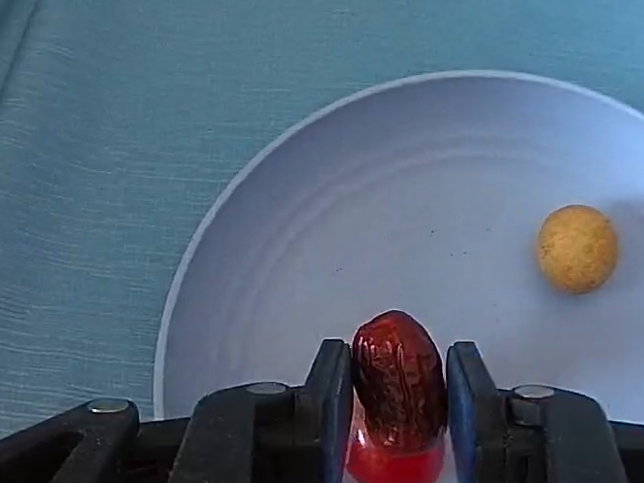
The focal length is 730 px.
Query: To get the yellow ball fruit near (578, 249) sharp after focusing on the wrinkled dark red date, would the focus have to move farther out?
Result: Yes.
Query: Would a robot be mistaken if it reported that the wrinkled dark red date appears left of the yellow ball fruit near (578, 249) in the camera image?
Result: No.
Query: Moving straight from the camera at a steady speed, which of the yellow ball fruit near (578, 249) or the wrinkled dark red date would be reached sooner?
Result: The wrinkled dark red date.
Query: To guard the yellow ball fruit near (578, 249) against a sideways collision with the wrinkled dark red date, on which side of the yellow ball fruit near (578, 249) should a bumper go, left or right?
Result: Left.
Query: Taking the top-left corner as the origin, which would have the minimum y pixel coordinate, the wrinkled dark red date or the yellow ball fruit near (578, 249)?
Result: The yellow ball fruit.
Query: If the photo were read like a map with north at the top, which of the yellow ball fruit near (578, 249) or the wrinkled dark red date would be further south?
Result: The wrinkled dark red date.
